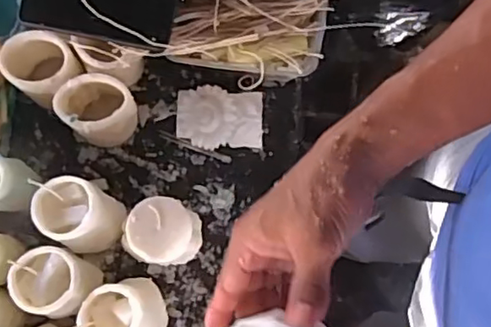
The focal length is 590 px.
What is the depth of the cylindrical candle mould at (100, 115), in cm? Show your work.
Edge pixels: (52, 109), (138, 109)
Real span ≈ 9.3 cm
Apparent span = 138 - 52 = 86 px
Depth = focal length · real span / apparent span = 590 · 9.3 / 86 = 63.8 cm
